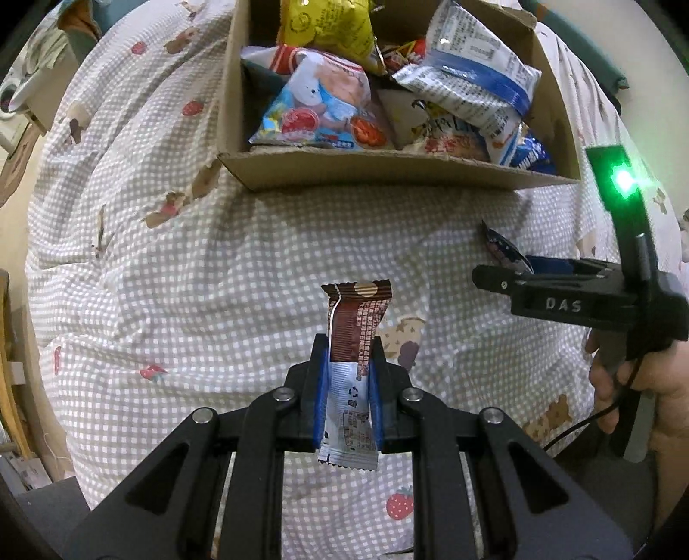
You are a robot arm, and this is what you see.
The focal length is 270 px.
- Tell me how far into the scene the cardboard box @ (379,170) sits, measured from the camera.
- The cardboard box @ (379,170) has a depth from the camera of 15.7 cm.
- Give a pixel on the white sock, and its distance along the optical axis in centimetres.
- I don't see a white sock.
